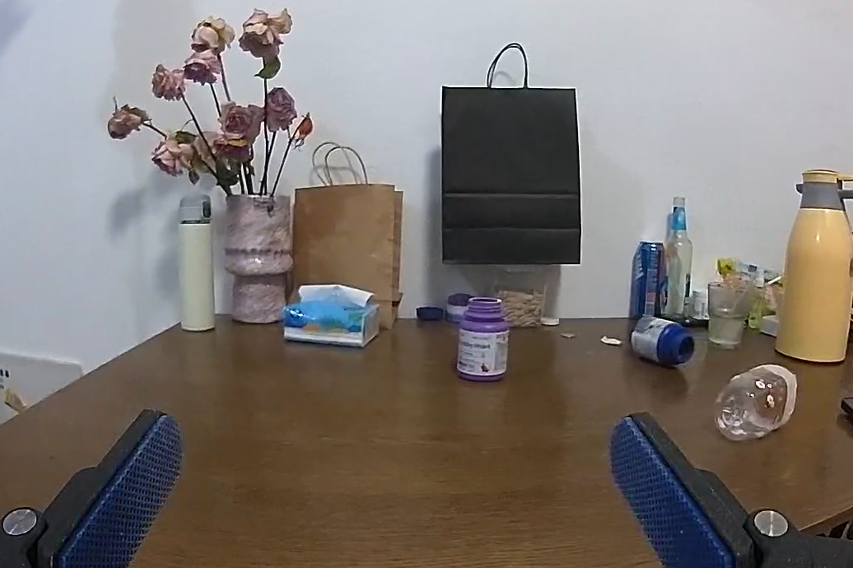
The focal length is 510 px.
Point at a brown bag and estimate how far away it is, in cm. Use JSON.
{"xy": [345, 228], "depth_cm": 94.6}
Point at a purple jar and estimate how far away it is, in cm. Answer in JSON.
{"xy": [482, 335], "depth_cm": 61.4}
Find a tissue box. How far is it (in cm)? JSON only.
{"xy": [322, 313], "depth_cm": 78.6}
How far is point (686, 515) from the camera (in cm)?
7.1
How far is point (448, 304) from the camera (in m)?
1.000
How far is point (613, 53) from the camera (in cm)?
97.6
